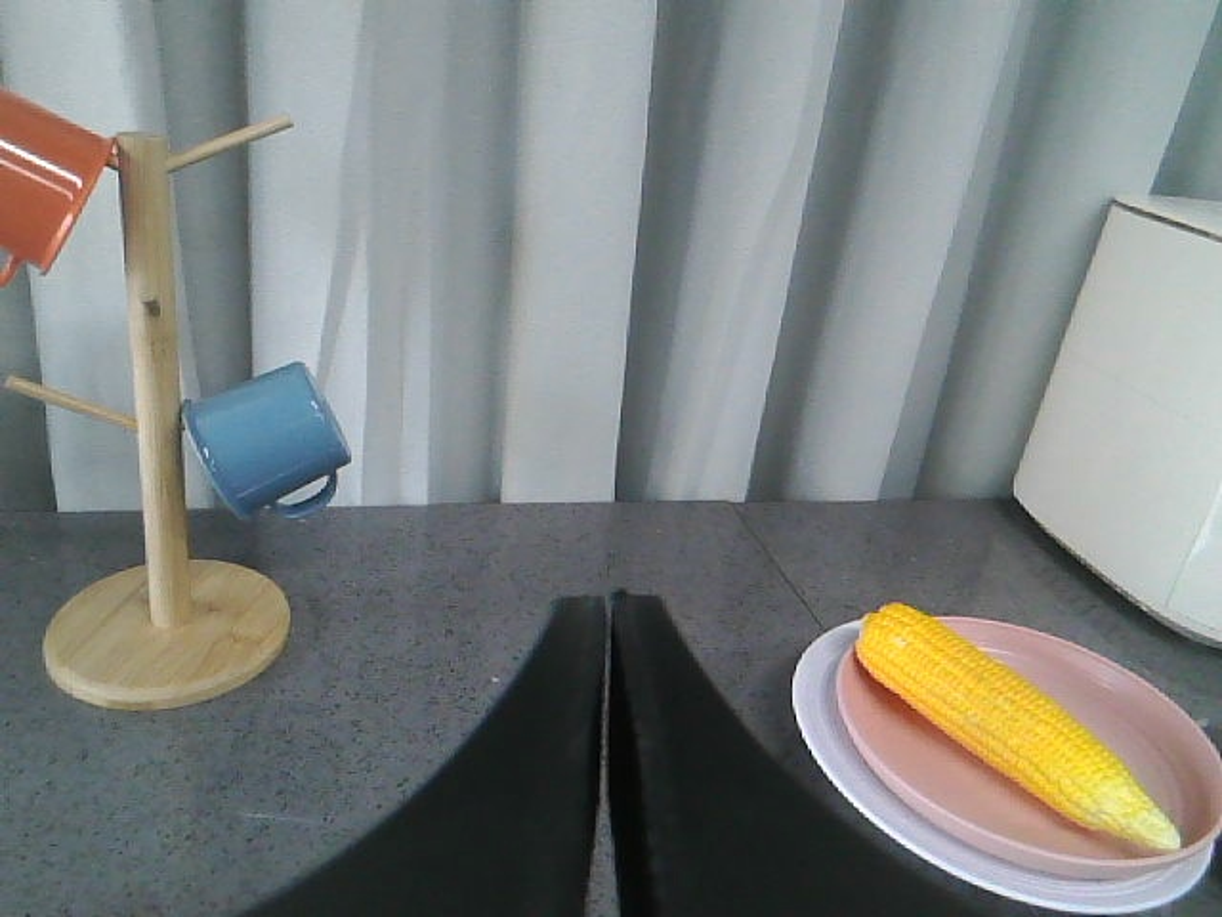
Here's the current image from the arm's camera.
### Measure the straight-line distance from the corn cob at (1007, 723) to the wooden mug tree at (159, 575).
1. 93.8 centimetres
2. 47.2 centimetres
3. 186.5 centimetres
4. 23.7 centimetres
2.

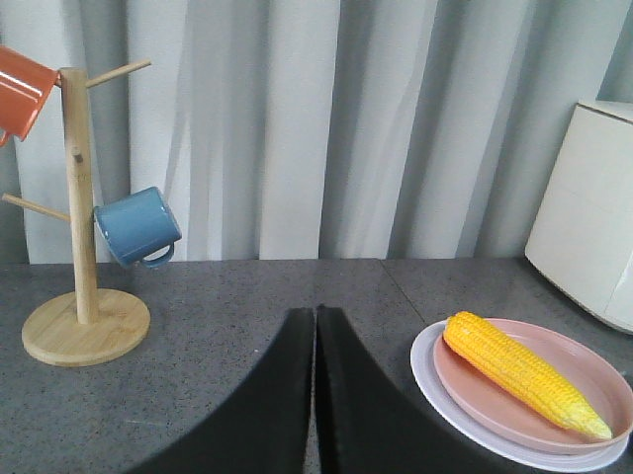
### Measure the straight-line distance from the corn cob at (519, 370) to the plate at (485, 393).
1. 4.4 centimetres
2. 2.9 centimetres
1.

